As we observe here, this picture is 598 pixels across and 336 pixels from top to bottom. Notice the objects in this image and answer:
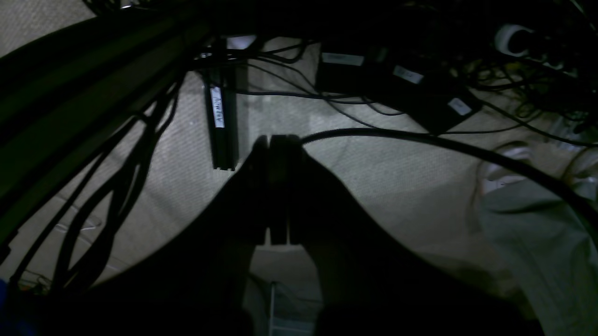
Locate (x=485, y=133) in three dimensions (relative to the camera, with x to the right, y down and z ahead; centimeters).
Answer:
(44.7, -8.3, 61.1)

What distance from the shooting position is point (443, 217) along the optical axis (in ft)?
2.623

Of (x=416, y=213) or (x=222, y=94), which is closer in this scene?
(x=222, y=94)

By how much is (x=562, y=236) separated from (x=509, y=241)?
0.376 feet

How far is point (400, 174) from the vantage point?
27.86 inches

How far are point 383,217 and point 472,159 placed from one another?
11.52 inches

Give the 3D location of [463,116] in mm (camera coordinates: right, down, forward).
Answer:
(354, -112, 550)

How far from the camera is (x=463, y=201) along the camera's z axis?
756mm

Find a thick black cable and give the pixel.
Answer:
[420, 140]

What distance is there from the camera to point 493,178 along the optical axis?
0.668 metres

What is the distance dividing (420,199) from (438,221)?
0.121 metres

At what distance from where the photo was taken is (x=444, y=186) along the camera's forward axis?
2.382 ft

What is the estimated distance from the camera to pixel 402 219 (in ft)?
2.662

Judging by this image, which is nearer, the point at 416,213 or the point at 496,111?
the point at 496,111

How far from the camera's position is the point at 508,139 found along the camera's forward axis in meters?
0.619

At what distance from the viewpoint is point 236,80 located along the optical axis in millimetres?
574

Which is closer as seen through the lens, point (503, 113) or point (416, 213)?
point (503, 113)

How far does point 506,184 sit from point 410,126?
31.2 centimetres
